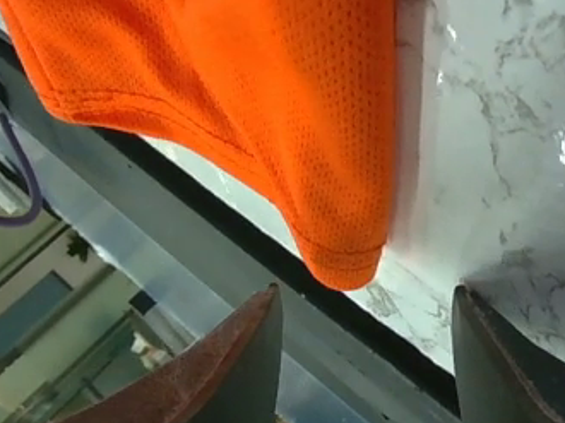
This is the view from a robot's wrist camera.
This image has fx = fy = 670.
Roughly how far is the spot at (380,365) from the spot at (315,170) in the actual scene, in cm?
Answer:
approx 14.8 cm
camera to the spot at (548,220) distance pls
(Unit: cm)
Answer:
Roughly 9.9 cm from the viewpoint.
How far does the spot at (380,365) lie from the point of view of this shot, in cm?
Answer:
Around 25.0 cm.
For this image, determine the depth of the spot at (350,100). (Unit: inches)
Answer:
Close to 4.0 in.
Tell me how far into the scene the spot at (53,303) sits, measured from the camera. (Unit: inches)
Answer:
Its depth is about 200.3 in.
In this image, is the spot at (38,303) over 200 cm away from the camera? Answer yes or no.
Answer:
Yes.
